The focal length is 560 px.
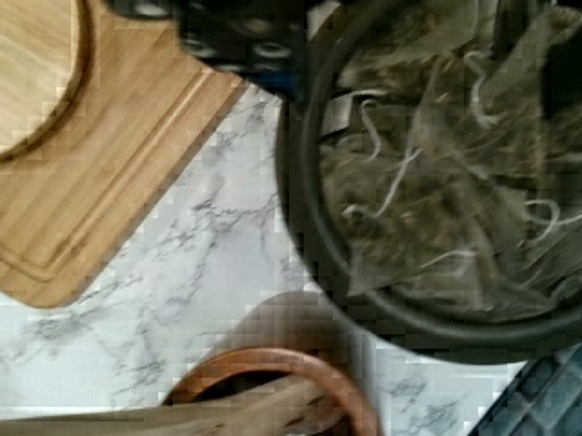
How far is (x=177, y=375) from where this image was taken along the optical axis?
1.182 ft

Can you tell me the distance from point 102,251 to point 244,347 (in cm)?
16.9

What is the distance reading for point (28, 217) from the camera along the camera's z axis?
35.0cm

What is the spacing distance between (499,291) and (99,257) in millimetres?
241

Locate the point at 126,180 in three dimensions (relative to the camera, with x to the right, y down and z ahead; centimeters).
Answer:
(-9.9, -2.3, 34.4)

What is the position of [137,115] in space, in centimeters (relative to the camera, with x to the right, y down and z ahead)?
(-9.2, -6.2, 34.2)

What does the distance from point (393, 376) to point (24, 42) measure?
0.291m

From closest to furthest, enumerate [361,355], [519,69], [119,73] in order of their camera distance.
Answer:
[519,69], [361,355], [119,73]

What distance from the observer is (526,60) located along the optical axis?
18.3 centimetres

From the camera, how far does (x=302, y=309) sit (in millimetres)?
320

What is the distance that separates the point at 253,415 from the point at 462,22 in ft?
0.566

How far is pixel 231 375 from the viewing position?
21.1cm

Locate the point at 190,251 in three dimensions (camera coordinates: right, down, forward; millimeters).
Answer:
(-64, 21, 359)

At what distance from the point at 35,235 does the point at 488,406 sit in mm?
295

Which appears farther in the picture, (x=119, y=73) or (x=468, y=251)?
(x=119, y=73)

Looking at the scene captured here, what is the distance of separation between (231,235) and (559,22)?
226 mm

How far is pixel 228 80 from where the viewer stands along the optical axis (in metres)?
0.336

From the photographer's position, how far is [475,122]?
185mm

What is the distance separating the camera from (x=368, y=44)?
0.697 feet

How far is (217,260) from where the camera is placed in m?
0.358

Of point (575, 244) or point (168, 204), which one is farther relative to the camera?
point (168, 204)

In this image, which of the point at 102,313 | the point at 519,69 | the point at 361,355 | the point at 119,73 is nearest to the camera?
the point at 519,69

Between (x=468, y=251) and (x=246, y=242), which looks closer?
(x=468, y=251)
